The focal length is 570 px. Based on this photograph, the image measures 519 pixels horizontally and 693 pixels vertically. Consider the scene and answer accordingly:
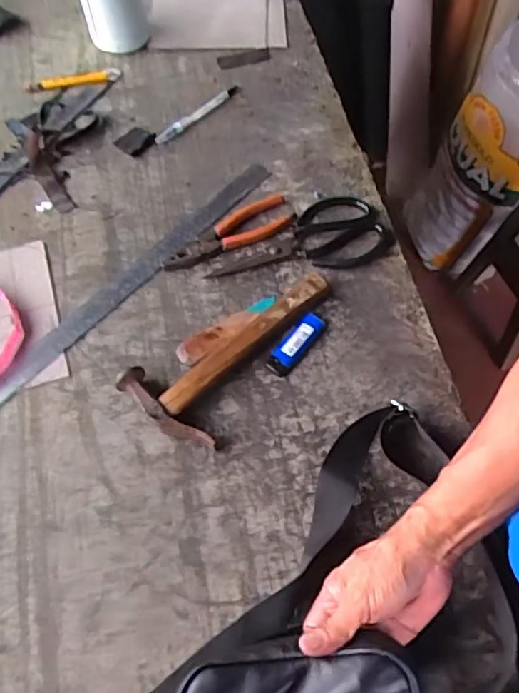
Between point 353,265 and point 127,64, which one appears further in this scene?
point 127,64

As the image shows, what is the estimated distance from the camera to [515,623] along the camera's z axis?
439 millimetres

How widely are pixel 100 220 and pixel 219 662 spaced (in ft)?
1.698

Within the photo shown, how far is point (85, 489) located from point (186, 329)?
0.195 m

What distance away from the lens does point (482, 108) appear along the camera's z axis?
125.9cm

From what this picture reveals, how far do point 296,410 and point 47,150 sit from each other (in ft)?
1.620

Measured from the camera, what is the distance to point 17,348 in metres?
0.624

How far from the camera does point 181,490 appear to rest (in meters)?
0.544

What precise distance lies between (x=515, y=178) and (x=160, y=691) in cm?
126.0

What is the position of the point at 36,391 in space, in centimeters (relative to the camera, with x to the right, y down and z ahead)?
(-22.7, 4.7, 60.5)

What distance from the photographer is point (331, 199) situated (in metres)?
0.717

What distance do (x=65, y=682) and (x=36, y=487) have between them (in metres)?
0.171

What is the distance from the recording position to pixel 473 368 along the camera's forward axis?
4.874 ft

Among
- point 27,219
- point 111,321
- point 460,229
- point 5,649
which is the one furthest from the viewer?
point 460,229

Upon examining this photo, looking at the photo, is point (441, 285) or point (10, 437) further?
point (441, 285)

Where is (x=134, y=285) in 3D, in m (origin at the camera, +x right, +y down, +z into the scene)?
(-0.141, -0.069, 0.667)

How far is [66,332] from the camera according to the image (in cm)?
64.4

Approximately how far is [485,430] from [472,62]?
2.068m

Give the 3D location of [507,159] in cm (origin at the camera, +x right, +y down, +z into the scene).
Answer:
(55.9, -42.1, 125.7)

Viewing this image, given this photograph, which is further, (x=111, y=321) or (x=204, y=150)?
(x=204, y=150)

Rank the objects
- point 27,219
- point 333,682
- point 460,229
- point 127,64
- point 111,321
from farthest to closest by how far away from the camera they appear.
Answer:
point 460,229, point 127,64, point 27,219, point 111,321, point 333,682

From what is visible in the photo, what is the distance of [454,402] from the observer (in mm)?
578

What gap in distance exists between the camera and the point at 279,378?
1.965ft
